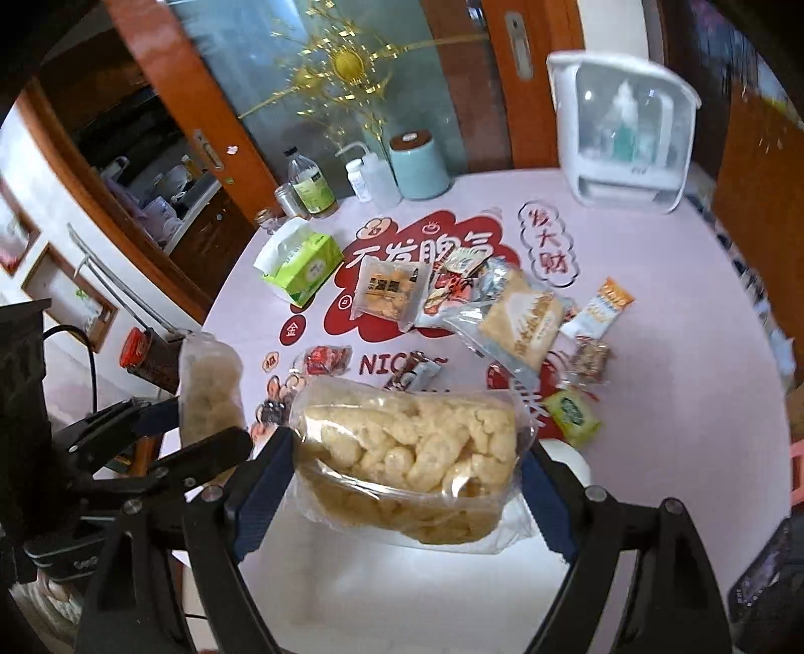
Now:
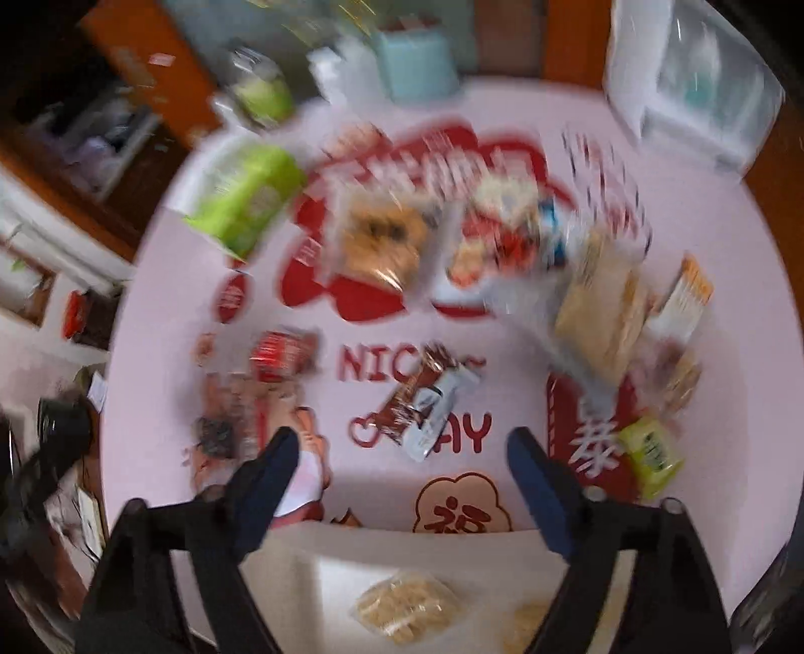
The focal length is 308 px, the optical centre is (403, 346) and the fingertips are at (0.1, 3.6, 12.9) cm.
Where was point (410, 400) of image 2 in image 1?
[398, 381]
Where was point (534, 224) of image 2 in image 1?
[483, 275]
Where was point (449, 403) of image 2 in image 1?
[421, 381]
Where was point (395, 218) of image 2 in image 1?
[395, 278]
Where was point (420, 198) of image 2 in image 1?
[412, 265]
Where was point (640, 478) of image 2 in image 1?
[564, 432]
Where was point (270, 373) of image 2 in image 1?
[316, 368]
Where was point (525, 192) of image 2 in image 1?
[479, 255]
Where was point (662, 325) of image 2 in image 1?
[576, 326]
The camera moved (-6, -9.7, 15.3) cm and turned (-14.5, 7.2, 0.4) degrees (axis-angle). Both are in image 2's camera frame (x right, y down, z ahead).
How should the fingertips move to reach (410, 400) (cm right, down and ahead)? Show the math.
Same point in image 1: (398, 381)
Lens distortion: small
Without the rotation = (398, 381) rotated by (14.5, -7.2, -0.4) degrees = (359, 303)
Parallax in y = 303 - 400 = -97 px
Pixels from centre = 303 - 346 = -43 px
Depth = (focal length × move down - pixels from centre × move ahead) / parallax = (308 × (-9.7) - (-43) × 15.3) / (-97) = (-2987.6 - (-657.9)) / (-97) = -2329.7 / (-97) = 24.0 cm
Right of the camera = (x - centre x) × depth / focal length = (410 - 403) × 24.0 / 308 = 0.5 cm
Down from the camera = (y - centre y) × depth / focal length = (400 - 346) × 24.0 / 308 = 4.2 cm
From the fingertips = (right, down, depth) - fingertips = (0.5, 4.2, 24.0) - (0.1, 3.6, 12.9) = (0.4, 0.6, 11.1) cm
Between the fingers? no
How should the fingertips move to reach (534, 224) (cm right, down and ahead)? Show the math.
Same point in image 1: (483, 275)
Lens distortion: too large to triangulate
Depth ≈ 24.9 cm
Right of the camera ≈ 12.1 cm
Down from the camera ≈ -11.2 cm
From the fingertips = (right, down, depth) - fingertips = (12.1, -11.2, 24.9) - (0.1, 3.6, 12.9) = (12.0, -14.8, 12.0) cm
Between the fingers? no
